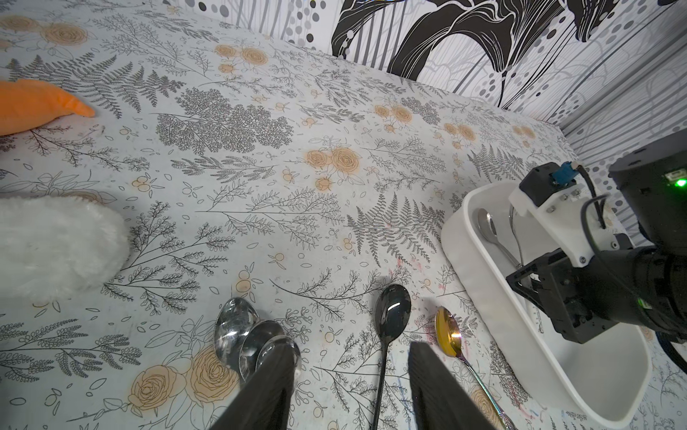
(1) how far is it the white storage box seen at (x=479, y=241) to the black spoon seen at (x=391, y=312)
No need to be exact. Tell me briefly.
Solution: Close to 0.12 m.
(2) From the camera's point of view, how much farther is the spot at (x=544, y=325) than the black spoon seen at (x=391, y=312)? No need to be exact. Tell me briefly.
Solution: 0.08 m, approximately.
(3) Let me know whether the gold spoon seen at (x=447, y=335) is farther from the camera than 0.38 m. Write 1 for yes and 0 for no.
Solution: 0
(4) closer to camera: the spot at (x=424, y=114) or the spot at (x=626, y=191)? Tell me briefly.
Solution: the spot at (x=626, y=191)
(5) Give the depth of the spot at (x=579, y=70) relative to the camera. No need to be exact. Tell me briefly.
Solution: The spot at (x=579, y=70) sits about 0.55 m away.
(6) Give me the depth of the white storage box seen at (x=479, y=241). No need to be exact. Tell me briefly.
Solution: That's 0.26 m.
